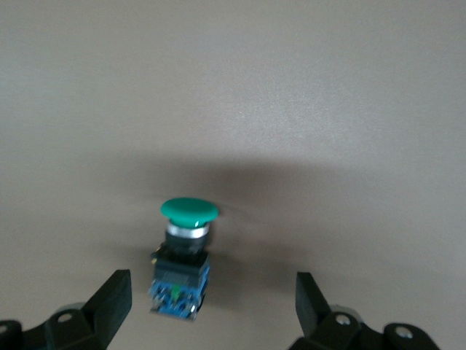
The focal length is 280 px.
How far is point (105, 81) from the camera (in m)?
0.210
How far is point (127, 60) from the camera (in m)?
0.207
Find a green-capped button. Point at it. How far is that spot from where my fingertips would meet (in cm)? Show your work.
Where the fingertips would meet: pixel (216, 278), depth ≈ 16.4 cm
Green-capped button: pixel (188, 213), depth ≈ 18.8 cm
Forward = object depth − fingertip depth = 18.8 − 16.4 = 2.4 cm
Right of the fingertips ≈ -2.0 cm
Down from the fingertips ≈ -3.5 cm
Total distance = √(forward² + right² + down²) = √(2.4² + (-2.0)² + (-3.5)²) = 4.7 cm
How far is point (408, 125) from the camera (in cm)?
19.3
